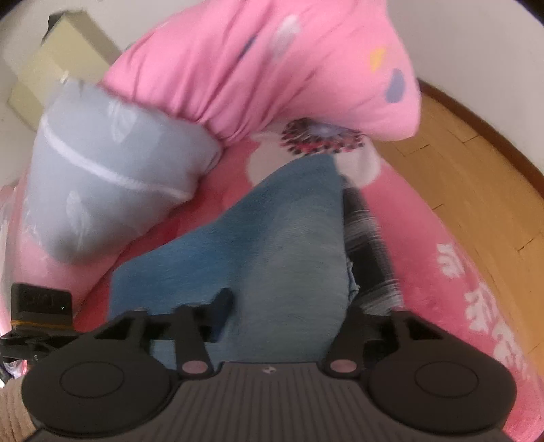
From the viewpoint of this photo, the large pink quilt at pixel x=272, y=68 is 214 millimeters away.
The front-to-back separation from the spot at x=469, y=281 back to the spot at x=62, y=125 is 28 millimeters.
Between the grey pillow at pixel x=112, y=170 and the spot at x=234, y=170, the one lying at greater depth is the spot at x=234, y=170.
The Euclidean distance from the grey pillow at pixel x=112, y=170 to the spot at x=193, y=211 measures 135 millimeters.
